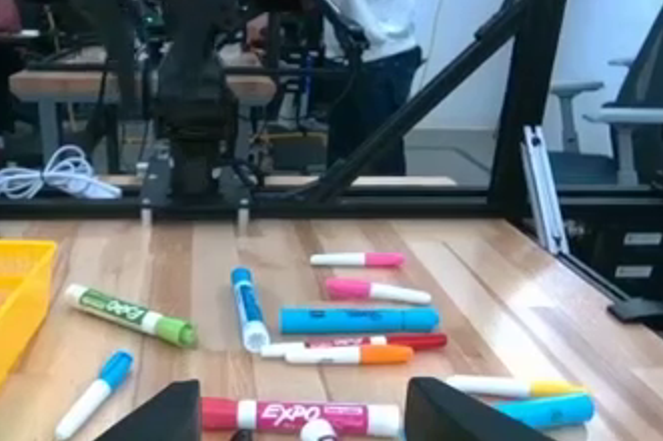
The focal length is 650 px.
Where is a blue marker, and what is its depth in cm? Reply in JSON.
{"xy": [307, 321], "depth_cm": 48.8}
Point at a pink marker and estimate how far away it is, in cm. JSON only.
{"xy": [355, 419], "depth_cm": 37.5}
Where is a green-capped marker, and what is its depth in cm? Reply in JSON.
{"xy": [93, 301], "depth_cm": 50.4}
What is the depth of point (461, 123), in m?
4.972
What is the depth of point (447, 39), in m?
3.866
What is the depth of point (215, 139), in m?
0.700
